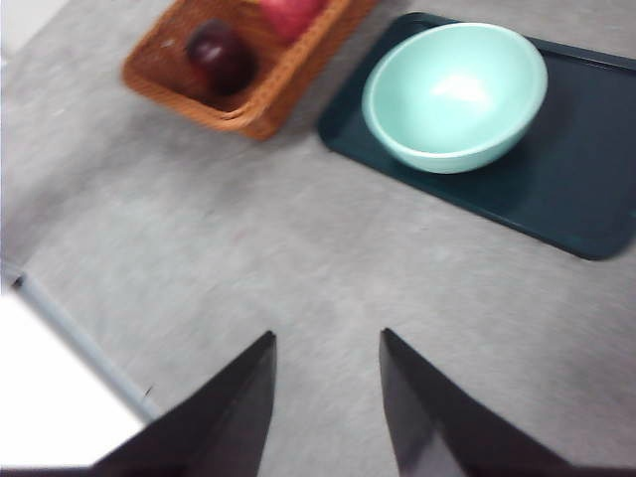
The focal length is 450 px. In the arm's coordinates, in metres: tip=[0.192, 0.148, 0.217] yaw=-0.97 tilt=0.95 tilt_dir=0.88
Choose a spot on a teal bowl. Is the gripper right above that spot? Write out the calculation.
Teal bowl: pixel (453, 96)
Spot straight below the gripper: (434, 431)
Gap right in the image ≈ 0.048 m
Gap up in the image ≈ 0.253 m
Image right, in the arm's axes = (cos(yaw), sin(yaw)) = (cos(-0.97), sin(-0.97)) = (0.565, -0.825)
Image up, in the arm's axes = (-sin(yaw), cos(yaw)) = (0.825, 0.565)
Move = gap right × image right + gap up × image up = 0.048 × (0.565, -0.825) + 0.253 × (0.825, 0.565) = (0.236, 0.103) m
New position = tip + move = (0.192, 0.148) + (0.236, 0.103) = (0.428, 0.251) m
Length of the move = √(0.236² + 0.103²) = 0.257 m
Lined up (within 0.02 m)? 0.257 ≥ 0.02, so no
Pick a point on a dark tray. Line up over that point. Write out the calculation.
Dark tray: pixel (563, 188)
Spot straight below the gripper: (434, 431)
Gap right in the image ≈ 0.109 m
Gap up in the image ≈ 0.154 m
Image right, in the arm's axes = (cos(yaw), sin(yaw)) = (cos(-0.97), sin(-0.97)) = (0.565, -0.825)
Image up, in the arm's axes = (-sin(yaw), cos(yaw)) = (0.825, 0.565)
Move = gap right × image right + gap up × image up = 0.109 × (0.565, -0.825) + 0.154 × (0.825, 0.565) = (0.189, -0.003) m
New position = tip + move = (0.192, 0.148) + (0.189, -0.003) = (0.381, 0.145) m
Length of the move = √(0.189² + (-0.003)²) = 0.189 m
Already lined up (within 0.02 m)? 0.189 ≥ 0.02, so no
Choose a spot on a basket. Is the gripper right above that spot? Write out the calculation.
Basket: pixel (157, 72)
Spot straight below the gripper: (434, 431)
Gap right in the image ≈ -0.236 m
Gap up in the image ≈ 0.347 m
Image right, in the arm's axes = (cos(yaw), sin(yaw)) = (cos(-0.97), sin(-0.97)) = (0.565, -0.825)
Image up, in the arm's axes = (-sin(yaw), cos(yaw)) = (0.825, 0.565)
Move = gap right × image right + gap up × image up = -0.236 × (0.565, -0.825) + 0.347 × (0.825, 0.565) = (0.153, 0.391) m
New position = tip + move = (0.192, 0.148) + (0.153, 0.391) = (0.345, 0.539) m
Length of the move = √(0.153² + 0.391²) = 0.420 m
Lined up (within 0.02 m)? 0.420 ≥ 0.02, so no
